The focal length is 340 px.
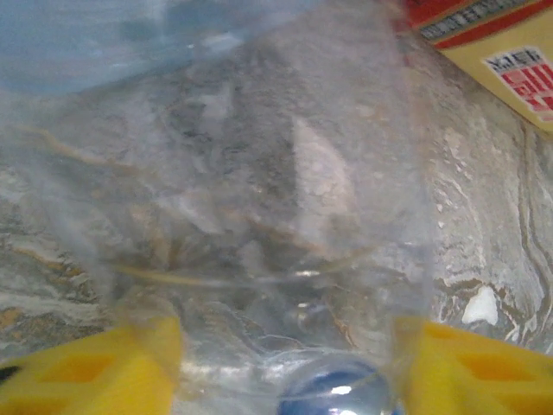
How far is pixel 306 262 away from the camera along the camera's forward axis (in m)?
0.12

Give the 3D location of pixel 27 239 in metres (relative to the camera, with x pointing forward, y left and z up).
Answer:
(0.089, 0.067, -0.008)

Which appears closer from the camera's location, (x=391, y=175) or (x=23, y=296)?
(x=23, y=296)

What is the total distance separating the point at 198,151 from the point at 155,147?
0.01m

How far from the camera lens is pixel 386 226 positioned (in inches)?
4.93

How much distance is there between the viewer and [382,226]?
125 millimetres

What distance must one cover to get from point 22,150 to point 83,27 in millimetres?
35

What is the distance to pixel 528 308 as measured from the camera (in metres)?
0.16

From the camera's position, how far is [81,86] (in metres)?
0.09

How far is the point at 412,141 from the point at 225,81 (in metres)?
0.07

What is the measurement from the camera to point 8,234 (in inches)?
3.44

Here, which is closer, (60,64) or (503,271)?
(60,64)

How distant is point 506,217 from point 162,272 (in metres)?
0.14

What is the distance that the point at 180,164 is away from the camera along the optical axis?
0.10 m

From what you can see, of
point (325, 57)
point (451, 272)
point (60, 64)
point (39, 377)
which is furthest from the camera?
point (451, 272)

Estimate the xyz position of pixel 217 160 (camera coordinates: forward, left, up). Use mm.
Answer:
(102, 19, 14)

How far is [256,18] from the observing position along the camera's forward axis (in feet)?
0.33
